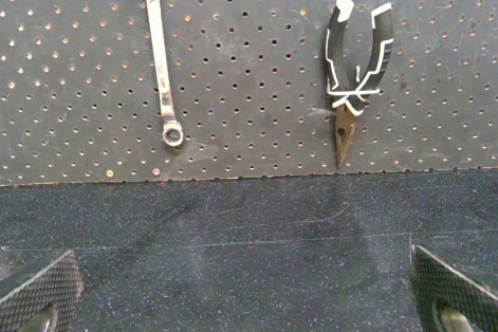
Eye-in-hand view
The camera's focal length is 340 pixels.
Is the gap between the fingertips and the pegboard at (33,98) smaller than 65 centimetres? yes
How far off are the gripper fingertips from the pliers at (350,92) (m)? Measured from the fingertips, the pliers at (350,92) is 0.242 metres away.
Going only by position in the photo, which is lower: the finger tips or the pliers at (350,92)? In the photo, the finger tips appear lower than the pliers at (350,92).
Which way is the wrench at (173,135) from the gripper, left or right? The side of the gripper that the wrench at (173,135) is on is the left.
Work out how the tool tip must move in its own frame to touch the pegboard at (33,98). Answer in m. The hand-frame displacement from the fingertips to the pegboard at (33,98) is 0.221 metres left, 0.040 metres down and 0.243 metres forward.
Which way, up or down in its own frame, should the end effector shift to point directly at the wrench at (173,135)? To aim directly at the wrench at (173,135), the end effector must shift, in its own frame, down.
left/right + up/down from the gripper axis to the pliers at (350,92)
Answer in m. In the gripper's frame, pointing the fingers straight at the pliers at (350,92) calls for a shift of 0.086 metres right and 0.021 metres down.
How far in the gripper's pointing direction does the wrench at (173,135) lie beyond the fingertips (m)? In the pointing direction, the distance still to close between the jaws and the wrench at (173,135) is 0.249 metres.
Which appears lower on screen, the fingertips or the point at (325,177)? In the camera image, the fingertips appear lower than the point at (325,177).
